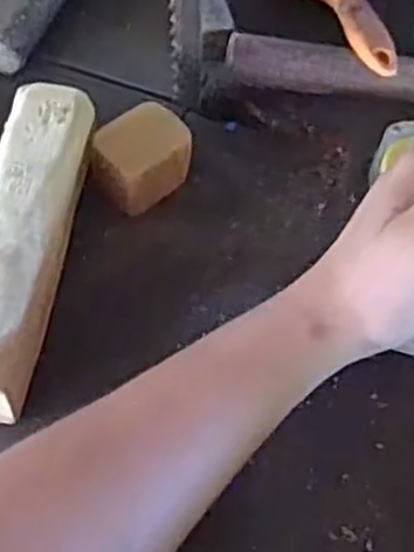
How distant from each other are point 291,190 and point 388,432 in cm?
15.8

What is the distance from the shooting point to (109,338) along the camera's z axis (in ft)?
1.339

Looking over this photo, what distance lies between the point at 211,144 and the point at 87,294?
0.430ft

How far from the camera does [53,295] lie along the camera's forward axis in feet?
1.334

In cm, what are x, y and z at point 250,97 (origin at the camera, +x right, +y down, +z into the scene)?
(2.8, -11.2, 50.7)

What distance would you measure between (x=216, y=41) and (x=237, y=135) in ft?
0.206

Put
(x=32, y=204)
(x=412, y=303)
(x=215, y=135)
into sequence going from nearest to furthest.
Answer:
1. (x=412, y=303)
2. (x=32, y=204)
3. (x=215, y=135)

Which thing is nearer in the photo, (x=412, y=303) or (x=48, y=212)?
(x=412, y=303)

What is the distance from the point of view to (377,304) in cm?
33.3

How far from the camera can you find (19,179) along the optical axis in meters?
0.394

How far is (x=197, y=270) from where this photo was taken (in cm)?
43.4

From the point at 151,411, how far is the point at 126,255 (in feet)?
0.452

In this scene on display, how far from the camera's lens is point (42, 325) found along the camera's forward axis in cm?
39.5

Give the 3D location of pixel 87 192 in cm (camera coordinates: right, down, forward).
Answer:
(-6.7, -4.7, 45.1)

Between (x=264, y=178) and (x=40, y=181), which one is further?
(x=264, y=178)

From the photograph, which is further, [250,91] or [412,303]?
[250,91]

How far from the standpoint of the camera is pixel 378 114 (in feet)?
1.613

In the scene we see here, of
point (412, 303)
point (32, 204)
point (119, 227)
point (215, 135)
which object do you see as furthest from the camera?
point (215, 135)

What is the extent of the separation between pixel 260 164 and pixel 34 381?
19.1 centimetres

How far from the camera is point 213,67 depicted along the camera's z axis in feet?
1.678

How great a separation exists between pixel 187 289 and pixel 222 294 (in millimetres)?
19

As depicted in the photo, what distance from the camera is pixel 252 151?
0.487m

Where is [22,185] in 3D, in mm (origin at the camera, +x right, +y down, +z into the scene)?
(-90, -44, 392)
